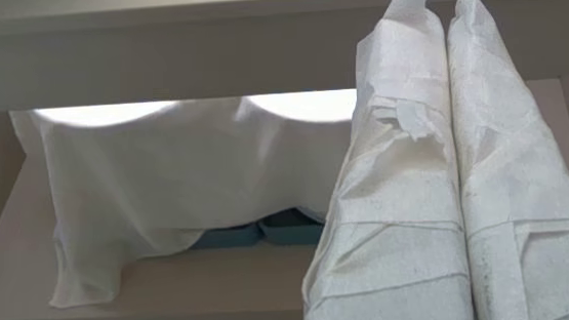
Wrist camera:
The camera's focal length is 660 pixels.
Q1. Tell me the distance from the viewpoint to the surface at <273, 33>.
A1. 44.8cm

Q2. How much distance separates the camera from the surface at <16, 269>?
A2. 95.2cm

Q3. whether the surface at <30, 21> is farther from the viewer than the surface at <287, 298>
Return a boolean.
A3. False

Q4. how far is the surface at <287, 298> from the surface at <16, 269> in real life
A4. 36.7cm

Q5. What's the distance to the surface at <205, 247> from the camera position?
A5. 89.5cm

Q6. For the log: distance between the surface at <205, 247> and the surface at <30, 21>?
A6. 48.7cm

Q7. Estimate depth: the surface at <0, 278>.
A7. 94.9cm

Q8. how far between the surface at <82, 276> and the surface at <273, 33>
A8. 54.6cm

